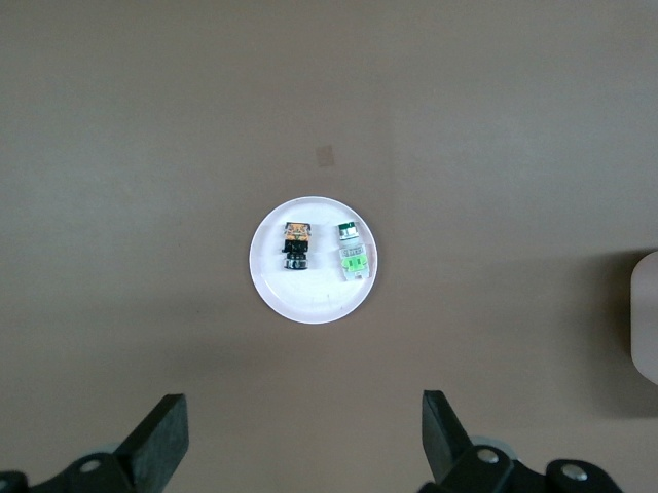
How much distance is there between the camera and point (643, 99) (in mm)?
562

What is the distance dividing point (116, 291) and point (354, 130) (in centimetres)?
42.8

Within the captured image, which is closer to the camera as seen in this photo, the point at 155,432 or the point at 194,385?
the point at 155,432

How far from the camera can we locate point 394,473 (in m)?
0.618

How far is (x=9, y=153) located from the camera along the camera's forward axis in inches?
22.92

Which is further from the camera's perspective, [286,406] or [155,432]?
[286,406]

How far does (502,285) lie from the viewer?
0.589m

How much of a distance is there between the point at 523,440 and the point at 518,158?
0.428 m

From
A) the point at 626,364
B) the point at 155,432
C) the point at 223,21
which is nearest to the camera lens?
the point at 155,432

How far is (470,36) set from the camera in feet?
1.832

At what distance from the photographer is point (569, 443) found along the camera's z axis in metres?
0.609

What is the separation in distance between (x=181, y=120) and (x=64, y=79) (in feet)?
0.590

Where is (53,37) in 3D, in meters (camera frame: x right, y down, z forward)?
(-0.399, -0.306, 0.567)

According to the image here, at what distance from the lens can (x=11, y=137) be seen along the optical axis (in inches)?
22.84

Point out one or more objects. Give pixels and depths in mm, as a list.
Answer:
- plate (308,310): 595 mm
- orange switch (296,248): 567 mm

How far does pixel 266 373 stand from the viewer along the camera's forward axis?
0.606m

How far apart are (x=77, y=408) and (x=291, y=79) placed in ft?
1.963

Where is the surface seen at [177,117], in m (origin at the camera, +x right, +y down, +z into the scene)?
(-0.224, -0.193, 0.574)
